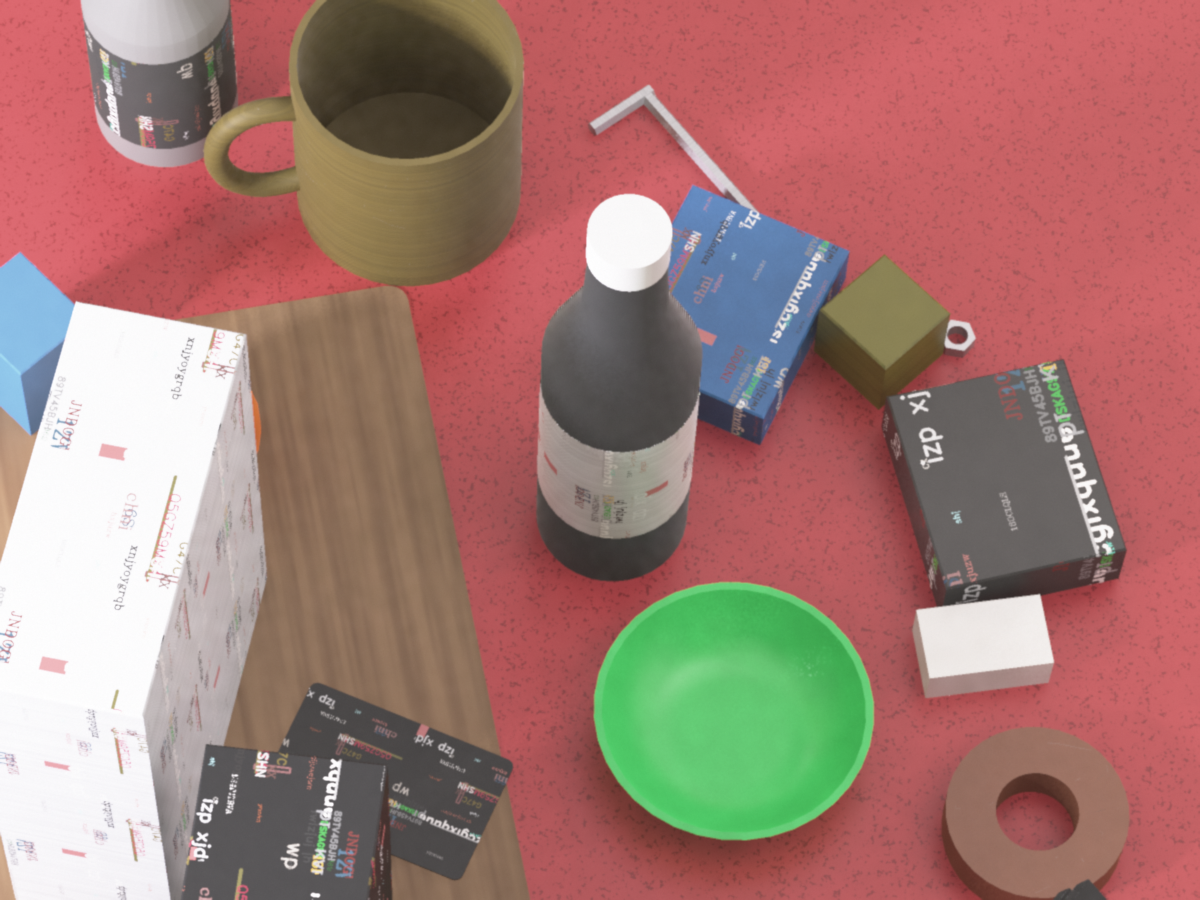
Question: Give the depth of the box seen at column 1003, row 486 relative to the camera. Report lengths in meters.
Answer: ~1.90 m

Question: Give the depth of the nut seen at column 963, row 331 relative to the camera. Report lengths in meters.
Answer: ~1.95 m

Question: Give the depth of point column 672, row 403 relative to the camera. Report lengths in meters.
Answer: ~1.78 m

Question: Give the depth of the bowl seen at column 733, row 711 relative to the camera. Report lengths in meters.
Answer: ~1.88 m

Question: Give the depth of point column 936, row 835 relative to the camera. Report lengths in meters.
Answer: ~1.86 m

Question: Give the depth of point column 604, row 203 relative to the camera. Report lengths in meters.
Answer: ~1.72 m

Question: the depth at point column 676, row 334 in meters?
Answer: ~1.77 m

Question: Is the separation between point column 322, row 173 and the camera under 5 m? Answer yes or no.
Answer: yes

